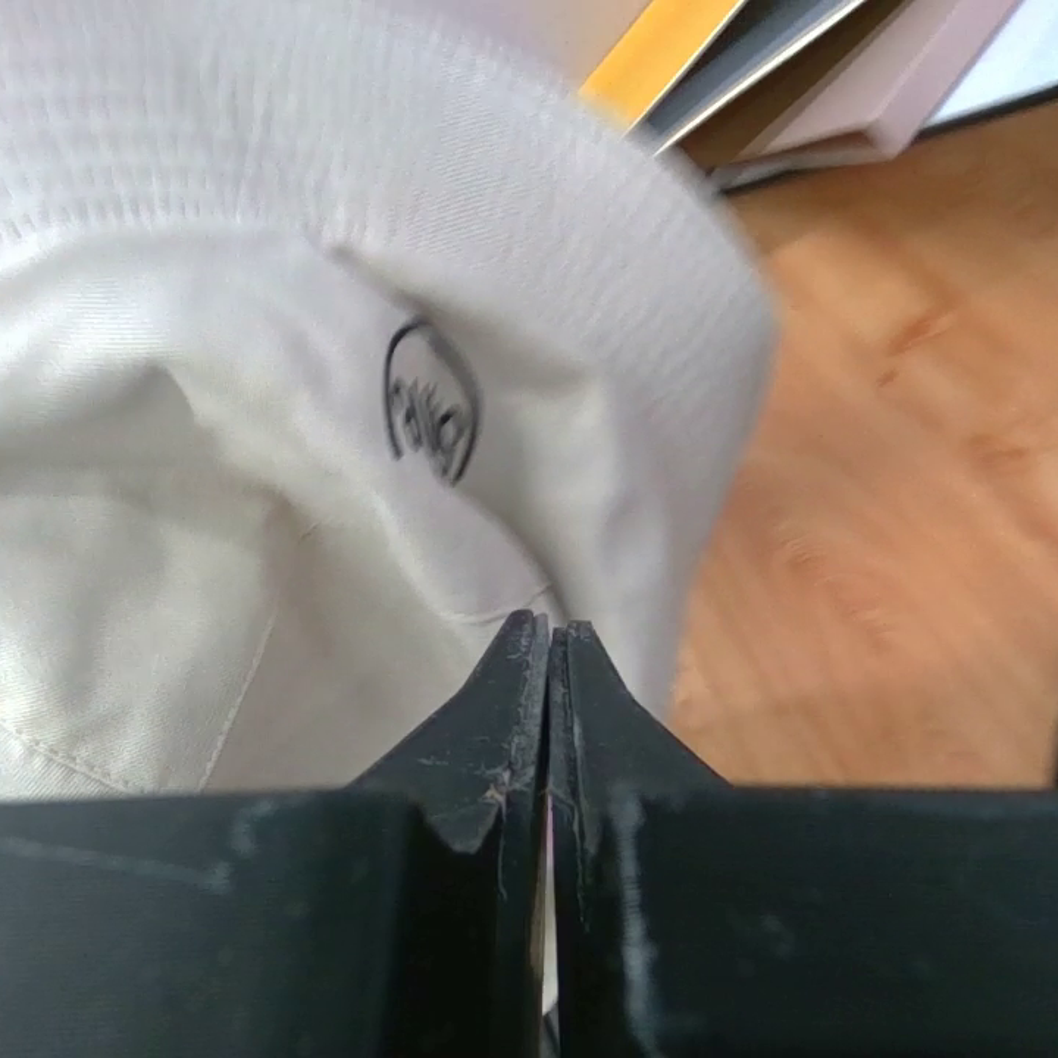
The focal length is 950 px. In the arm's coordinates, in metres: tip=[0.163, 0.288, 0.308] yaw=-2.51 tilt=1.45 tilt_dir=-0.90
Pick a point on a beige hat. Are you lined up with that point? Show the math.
Beige hat: at (259, 335)
Spot straight below the gripper: (805, 930)
Error right in the image ≈ -0.044 m
Error up in the image ≈ 0.052 m
Image right, in the arm's axes = (cos(yaw), sin(yaw)) = (cos(-2.51), sin(-2.51)) = (-0.807, -0.590)
Image up, in the arm's axes = (-sin(yaw), cos(yaw)) = (0.590, -0.807)
Move = error right × image right + error up × image up = -0.044 × (-0.807, -0.590) + 0.052 × (0.590, -0.807) = (0.066, -0.016) m
New position = tip + move = (0.163, 0.288) + (0.066, -0.016) = (0.229, 0.272) m
Distance to move = √(0.066² + (-0.016)²) = 0.068 m
Lined up (within 0.02 m)? 0.068 ≥ 0.02, so no
